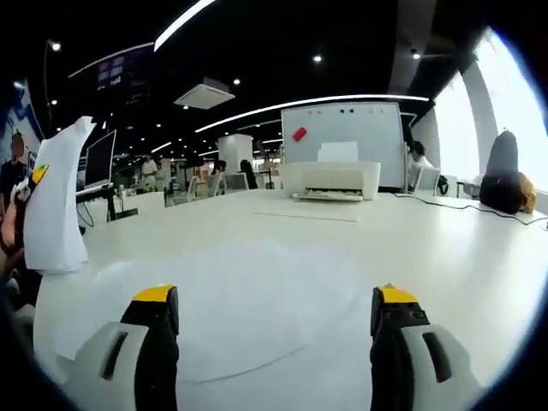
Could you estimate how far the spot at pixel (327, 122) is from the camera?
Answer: about 1120 mm
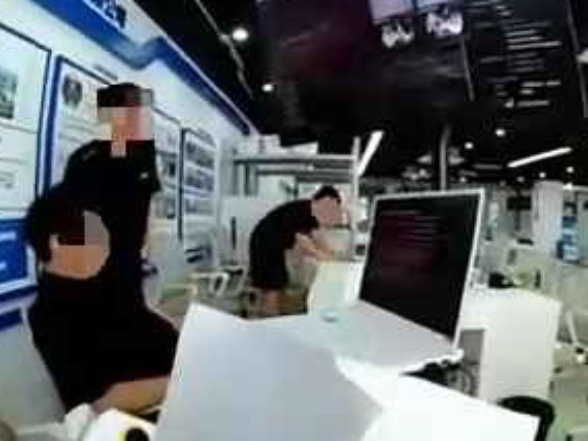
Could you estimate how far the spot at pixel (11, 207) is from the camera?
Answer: about 1488 mm
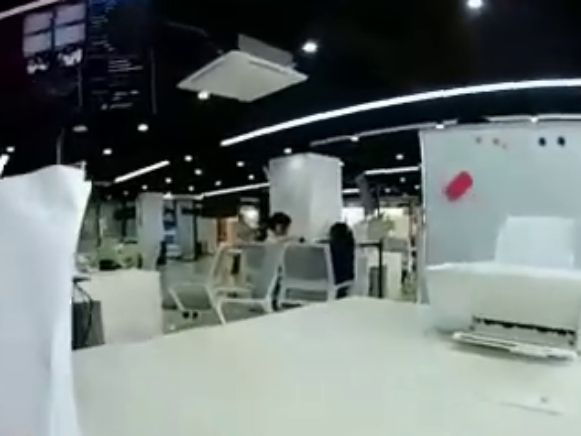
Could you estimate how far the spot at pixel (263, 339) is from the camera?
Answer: about 734 mm
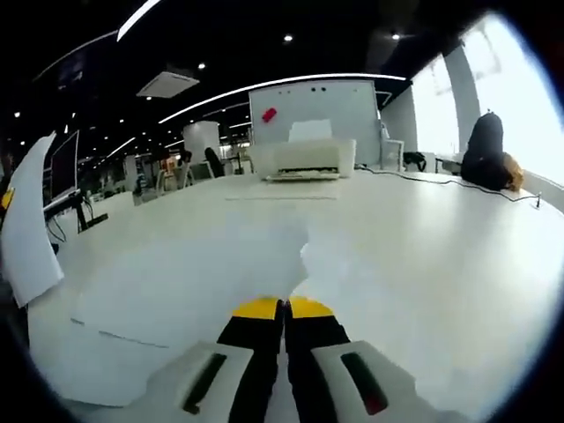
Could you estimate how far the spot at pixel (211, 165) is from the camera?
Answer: about 2769 mm
